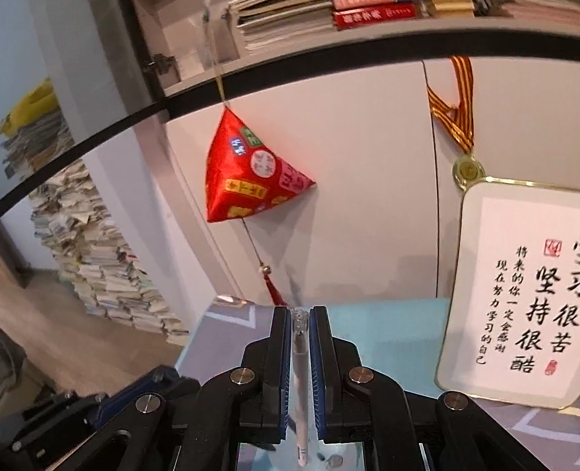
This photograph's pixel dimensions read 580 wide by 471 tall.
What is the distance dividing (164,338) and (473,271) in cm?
128.1

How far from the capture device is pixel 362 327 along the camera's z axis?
41.9 cm

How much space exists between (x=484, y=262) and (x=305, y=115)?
379 mm

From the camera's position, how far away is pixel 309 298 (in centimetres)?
79.0

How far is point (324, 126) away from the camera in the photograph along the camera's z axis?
506 millimetres

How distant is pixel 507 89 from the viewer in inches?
14.40

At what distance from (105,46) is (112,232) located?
25.24 inches

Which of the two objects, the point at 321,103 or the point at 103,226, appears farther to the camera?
the point at 103,226

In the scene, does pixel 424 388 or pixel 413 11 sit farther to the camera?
pixel 413 11

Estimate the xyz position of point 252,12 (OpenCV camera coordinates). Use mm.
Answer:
(-72, -412, 457)

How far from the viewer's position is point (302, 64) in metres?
0.468

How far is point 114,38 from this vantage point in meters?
0.448

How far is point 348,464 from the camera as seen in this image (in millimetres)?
239

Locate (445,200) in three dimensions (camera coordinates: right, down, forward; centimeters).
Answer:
(29.0, -6.7, 52.2)

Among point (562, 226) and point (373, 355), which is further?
point (373, 355)

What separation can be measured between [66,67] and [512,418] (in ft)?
3.210

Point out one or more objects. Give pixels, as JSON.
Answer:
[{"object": "clear pen", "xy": [300, 374]}]

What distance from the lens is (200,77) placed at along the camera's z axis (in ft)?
1.712
